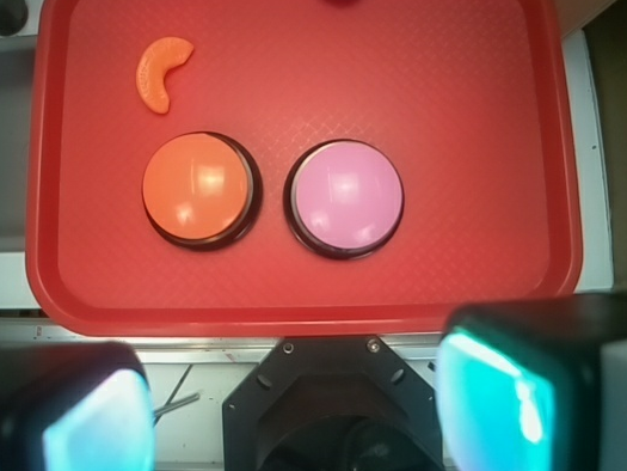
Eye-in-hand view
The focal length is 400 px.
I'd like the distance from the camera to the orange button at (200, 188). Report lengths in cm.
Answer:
27.4 cm
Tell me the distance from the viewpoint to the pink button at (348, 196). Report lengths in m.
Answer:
0.275 m
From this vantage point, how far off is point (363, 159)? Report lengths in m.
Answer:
0.276 m
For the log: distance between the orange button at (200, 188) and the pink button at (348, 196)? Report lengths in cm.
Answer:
10.4 cm
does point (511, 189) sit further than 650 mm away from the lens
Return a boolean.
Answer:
False
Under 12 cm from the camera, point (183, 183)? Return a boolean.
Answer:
False
